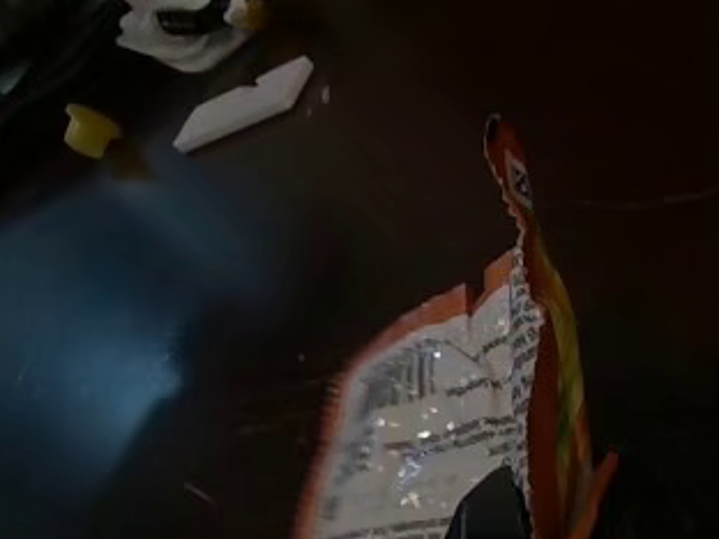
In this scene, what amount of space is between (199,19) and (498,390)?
1.328ft

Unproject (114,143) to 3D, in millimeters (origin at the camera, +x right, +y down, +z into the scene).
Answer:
(-136, -69, 559)

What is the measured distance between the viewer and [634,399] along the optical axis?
0.563ft

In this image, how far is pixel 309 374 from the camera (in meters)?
0.257

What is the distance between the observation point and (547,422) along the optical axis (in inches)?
3.83

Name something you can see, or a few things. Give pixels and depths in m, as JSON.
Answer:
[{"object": "wrapper", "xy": [413, 443], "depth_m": 0.144}]

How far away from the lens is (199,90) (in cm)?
50.6

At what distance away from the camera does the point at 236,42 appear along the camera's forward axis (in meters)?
0.505

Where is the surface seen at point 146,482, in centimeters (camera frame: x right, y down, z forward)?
(-6.2, 6.3, 28.2)

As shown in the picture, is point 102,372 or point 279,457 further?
point 102,372

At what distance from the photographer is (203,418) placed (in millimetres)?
283

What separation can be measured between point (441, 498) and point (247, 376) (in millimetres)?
155

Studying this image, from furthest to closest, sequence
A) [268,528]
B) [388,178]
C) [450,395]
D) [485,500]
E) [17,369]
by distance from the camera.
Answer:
[17,369], [388,178], [268,528], [450,395], [485,500]

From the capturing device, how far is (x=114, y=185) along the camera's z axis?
0.506m

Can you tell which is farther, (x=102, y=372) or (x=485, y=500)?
(x=102, y=372)

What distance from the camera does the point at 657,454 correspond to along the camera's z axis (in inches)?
6.31

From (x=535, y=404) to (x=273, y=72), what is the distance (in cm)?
35.0

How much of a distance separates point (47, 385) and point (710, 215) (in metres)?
0.285
